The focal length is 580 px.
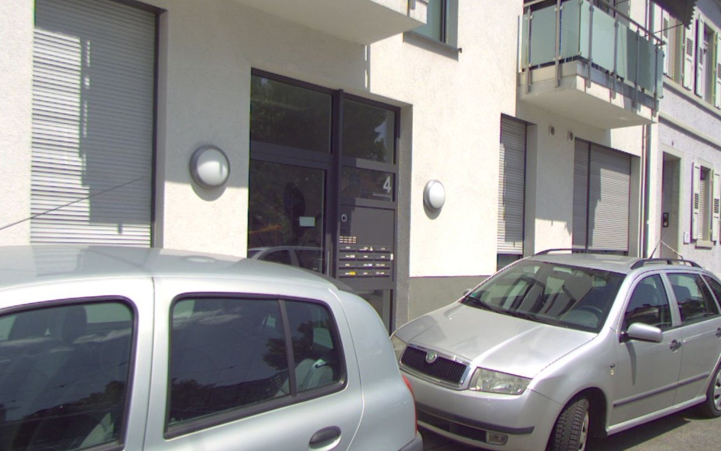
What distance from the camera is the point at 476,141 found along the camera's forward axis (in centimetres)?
843

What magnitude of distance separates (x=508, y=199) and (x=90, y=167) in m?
6.39

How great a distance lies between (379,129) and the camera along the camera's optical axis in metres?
8.89

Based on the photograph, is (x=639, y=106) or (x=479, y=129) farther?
(x=639, y=106)

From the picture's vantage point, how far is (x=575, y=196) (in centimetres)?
1087

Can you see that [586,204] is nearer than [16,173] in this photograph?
No

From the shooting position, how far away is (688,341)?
489 centimetres

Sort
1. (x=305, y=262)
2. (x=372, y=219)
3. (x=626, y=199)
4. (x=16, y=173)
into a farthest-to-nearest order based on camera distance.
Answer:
(x=626, y=199), (x=372, y=219), (x=16, y=173), (x=305, y=262)

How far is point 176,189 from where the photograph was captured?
5344 millimetres

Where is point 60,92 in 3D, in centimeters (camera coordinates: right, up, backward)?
(-252, 107, -490)

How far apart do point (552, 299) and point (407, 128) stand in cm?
285

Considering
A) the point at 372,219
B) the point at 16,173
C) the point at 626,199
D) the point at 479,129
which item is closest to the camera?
the point at 16,173

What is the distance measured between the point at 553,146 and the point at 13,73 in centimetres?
804

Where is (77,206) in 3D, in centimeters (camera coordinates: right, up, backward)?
(-241, 15, -493)

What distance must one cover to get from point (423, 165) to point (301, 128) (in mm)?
3390

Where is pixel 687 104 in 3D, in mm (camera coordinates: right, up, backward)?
(7887, 2794, -14380)

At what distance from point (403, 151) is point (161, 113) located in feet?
10.9

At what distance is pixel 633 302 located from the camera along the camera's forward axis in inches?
209

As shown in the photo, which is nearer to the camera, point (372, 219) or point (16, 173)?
point (16, 173)

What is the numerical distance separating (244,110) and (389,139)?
252 centimetres

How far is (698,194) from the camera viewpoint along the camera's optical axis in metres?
14.9

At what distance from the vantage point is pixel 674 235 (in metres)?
14.4

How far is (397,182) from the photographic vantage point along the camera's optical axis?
763cm
